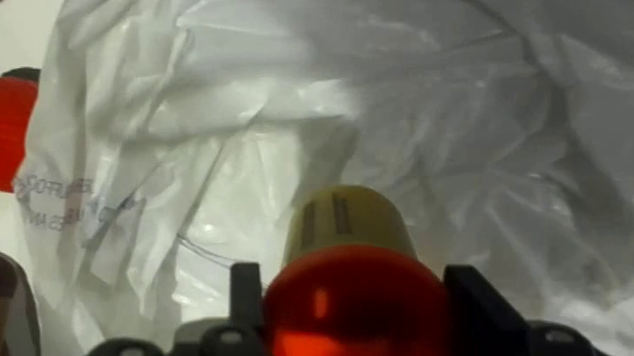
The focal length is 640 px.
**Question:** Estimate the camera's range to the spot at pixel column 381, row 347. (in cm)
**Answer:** The spot at pixel column 381, row 347 sits 15.3 cm from the camera.

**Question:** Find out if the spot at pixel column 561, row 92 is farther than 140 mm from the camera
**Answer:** yep

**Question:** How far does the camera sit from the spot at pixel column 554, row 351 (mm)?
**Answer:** From where the picture was taken, the spot at pixel column 554, row 351 is about 126 mm away.

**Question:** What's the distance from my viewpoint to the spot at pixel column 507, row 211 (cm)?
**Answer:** From the viewpoint of this photo, the spot at pixel column 507, row 211 is 26.3 cm away.

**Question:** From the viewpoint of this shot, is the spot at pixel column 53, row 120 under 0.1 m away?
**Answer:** nope

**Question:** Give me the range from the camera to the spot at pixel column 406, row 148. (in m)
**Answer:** The range from the camera to the spot at pixel column 406, row 148 is 0.251 m.

